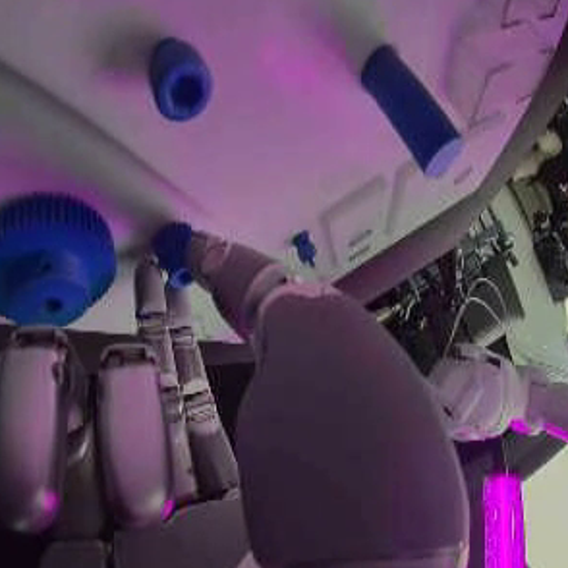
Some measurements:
### Please tell me the depth of the blue gear at column 45, row 255 as seen from the camera.
A. 0.022 meters
B. 0.067 meters
C. 0.039 meters
D. 0.116 meters
B.

### In this picture, how far from the camera is the short blue peg at column 180, row 76?
A. 0.024 meters
B. 0.048 meters
B.

### Quick check: how far is the longer blue cylinder at column 412, row 109 from pixel column 118, row 283?
A. 0.074 meters
B. 0.105 meters
C. 0.150 meters
D. 0.052 meters
C.

### Order the longer blue cylinder at column 412, row 109 and pixel column 331, row 244 by distance to the camera: which is closest?
A. the longer blue cylinder at column 412, row 109
B. pixel column 331, row 244
A.

### depth from camera for pixel column 118, row 283
A. 0.127 meters
B. 0.276 meters
C. 0.600 meters
D. 0.059 meters
A.

### Camera distance of pixel column 329, row 99?
A. 0.096 meters
B. 0.160 meters
C. 0.267 meters
D. 0.445 meters
A.

